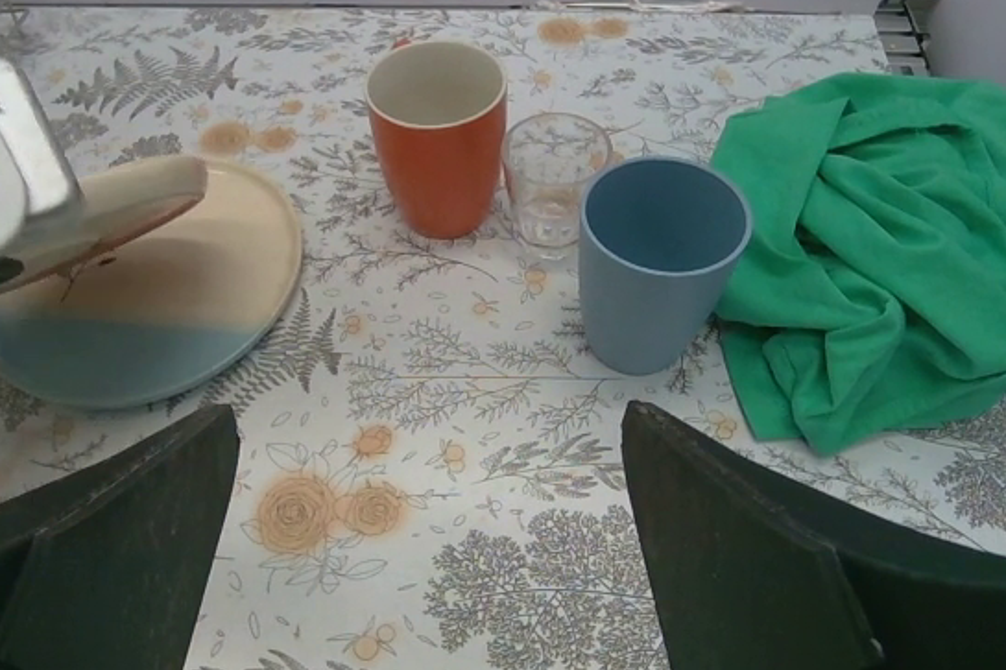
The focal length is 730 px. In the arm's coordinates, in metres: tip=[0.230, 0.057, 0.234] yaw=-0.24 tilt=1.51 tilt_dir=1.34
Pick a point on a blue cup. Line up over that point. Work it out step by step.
Blue cup: at (665, 222)
Spot straight below the gripper: (472, 661)
Offset right in the image ≈ 0.109 m
Offset up in the image ≈ 0.199 m
Image right, in the arm's axes = (cos(yaw), sin(yaw)) = (cos(-0.24), sin(-0.24)) = (0.971, -0.238)
Image up, in the arm's axes = (-sin(yaw), cos(yaw)) = (0.238, 0.971)
Move = offset right × image right + offset up × image up = 0.109 × (0.971, -0.238) + 0.199 × (0.238, 0.971) = (0.153, 0.167) m
Goal = tip + move = (0.230, 0.057) + (0.153, 0.167) = (0.383, 0.224) m
Length of the move = √(0.153² + 0.167²) = 0.226 m
Lined up before the move (within 0.02 m)? 0.226 ≥ 0.02, so no
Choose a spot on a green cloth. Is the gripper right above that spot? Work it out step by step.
Green cloth: at (870, 309)
Spot straight below the gripper: (472, 661)
Offset right in the image ≈ 0.192 m
Offset up in the image ≈ 0.136 m
Image right, in the arm's axes = (cos(yaw), sin(yaw)) = (cos(-0.24), sin(-0.24)) = (0.971, -0.238)
Image up, in the arm's axes = (-sin(yaw), cos(yaw)) = (0.238, 0.971)
Move = offset right × image right + offset up × image up = 0.192 × (0.971, -0.238) + 0.136 × (0.238, 0.971) = (0.219, 0.086) m
Goal = tip + move = (0.230, 0.057) + (0.219, 0.086) = (0.449, 0.143) m
Length of the move = √(0.219² + 0.086²) = 0.235 m
Lined up (within 0.02 m)? 0.235 ≥ 0.02, so no
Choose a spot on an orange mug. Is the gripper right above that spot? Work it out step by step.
Orange mug: at (436, 93)
Spot straight below the gripper: (472, 661)
Offset right in the image ≈ -0.012 m
Offset up in the image ≈ 0.309 m
Image right, in the arm's axes = (cos(yaw), sin(yaw)) = (cos(-0.24), sin(-0.24)) = (0.971, -0.238)
Image up, in the arm's axes = (-sin(yaw), cos(yaw)) = (0.238, 0.971)
Move = offset right × image right + offset up × image up = -0.012 × (0.971, -0.238) + 0.309 × (0.238, 0.971) = (0.062, 0.303) m
Goal = tip + move = (0.230, 0.057) + (0.062, 0.303) = (0.292, 0.360) m
Length of the move = √(0.062² + 0.303²) = 0.309 m
Lined up (within 0.02 m)? 0.309 ≥ 0.02, so no
